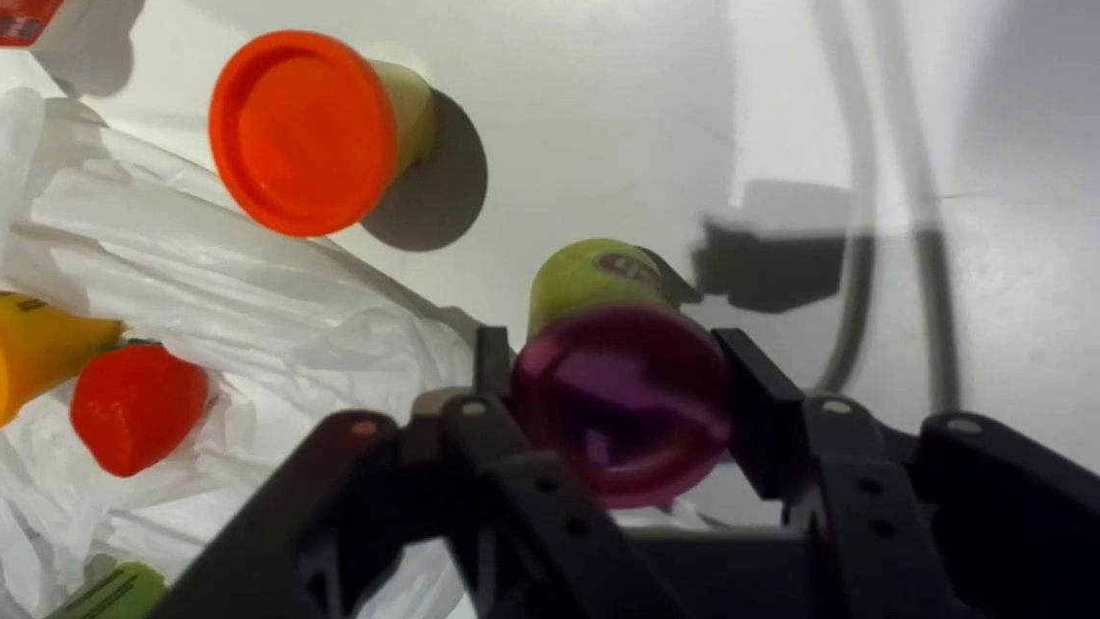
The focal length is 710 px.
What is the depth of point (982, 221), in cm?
18.4
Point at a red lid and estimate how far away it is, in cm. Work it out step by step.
Pixel: (304, 117)
Edge pixels: (303, 32), (303, 236)
Size in the image = 236 − 32 = 204 px
True size ≈ 5.0 cm
Depth = focal length × true size / size in the image = 710 × 5.0 / 204 = 17.4 cm
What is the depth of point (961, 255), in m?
0.188
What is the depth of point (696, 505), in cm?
23.1
